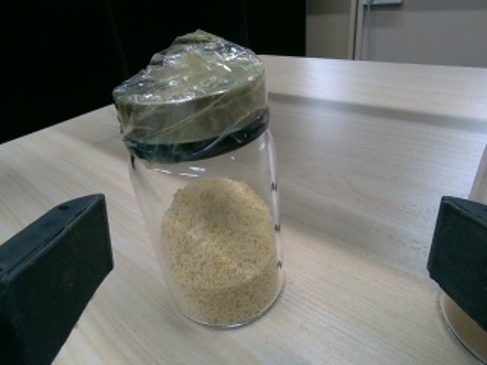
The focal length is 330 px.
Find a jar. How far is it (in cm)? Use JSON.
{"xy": [190, 104], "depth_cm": 9.9}
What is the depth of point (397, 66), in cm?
49.2
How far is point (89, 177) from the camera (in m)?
0.296
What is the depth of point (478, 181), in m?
0.105
